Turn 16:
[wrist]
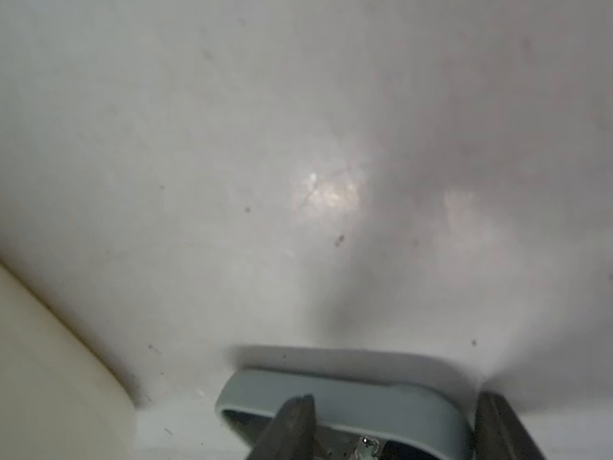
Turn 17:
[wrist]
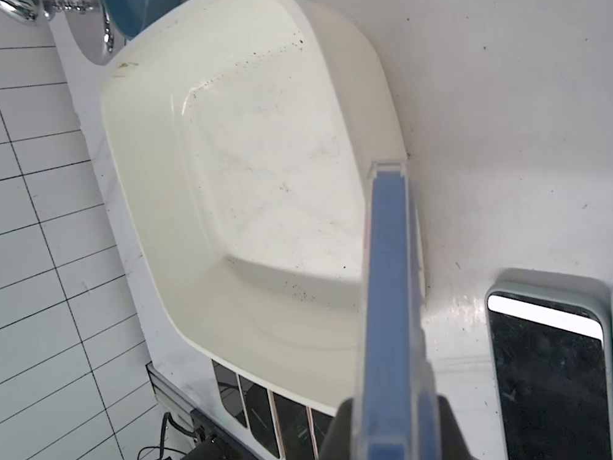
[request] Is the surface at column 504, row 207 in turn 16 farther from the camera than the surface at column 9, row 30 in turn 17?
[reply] No.
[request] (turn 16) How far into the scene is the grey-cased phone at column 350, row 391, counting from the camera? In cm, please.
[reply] 10.7 cm.
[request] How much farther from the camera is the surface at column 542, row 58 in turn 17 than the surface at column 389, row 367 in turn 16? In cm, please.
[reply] 9.0 cm.
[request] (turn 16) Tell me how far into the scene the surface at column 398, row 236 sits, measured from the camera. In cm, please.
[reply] 7.0 cm.
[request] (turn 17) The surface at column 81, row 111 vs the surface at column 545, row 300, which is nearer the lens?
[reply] The surface at column 545, row 300.
